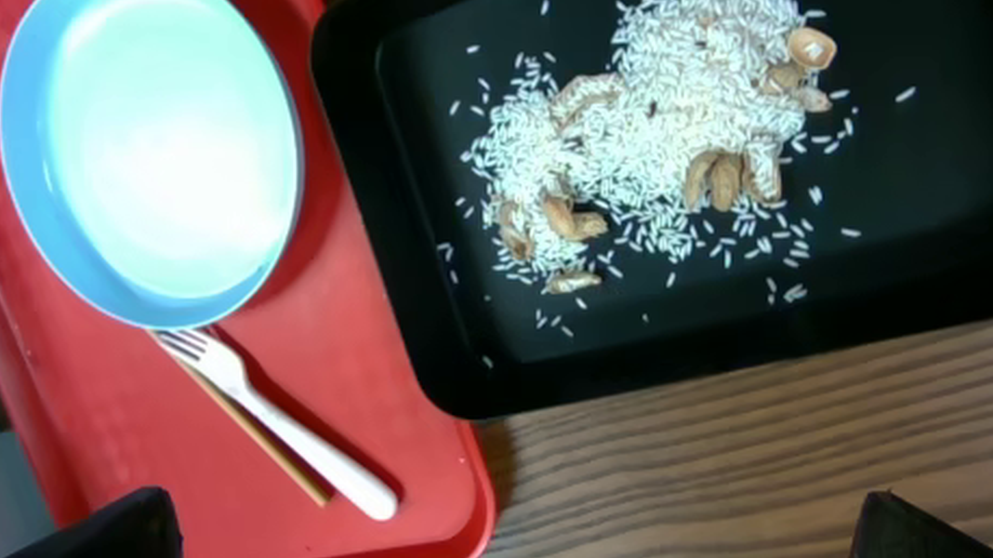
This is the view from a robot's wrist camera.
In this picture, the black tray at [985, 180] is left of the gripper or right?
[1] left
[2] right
2
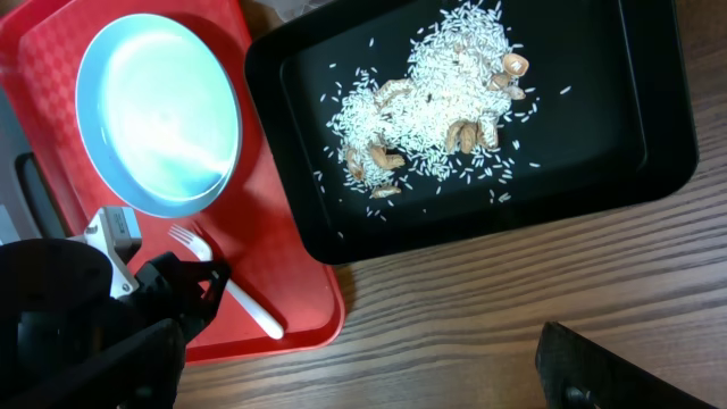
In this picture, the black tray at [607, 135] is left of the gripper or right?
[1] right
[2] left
1
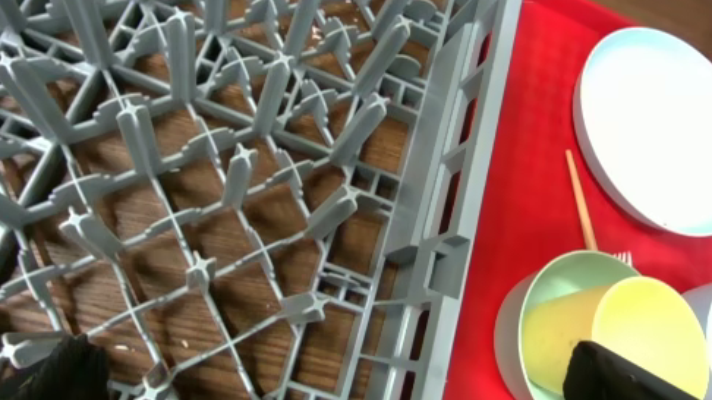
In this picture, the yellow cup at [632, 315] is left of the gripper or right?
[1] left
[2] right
2
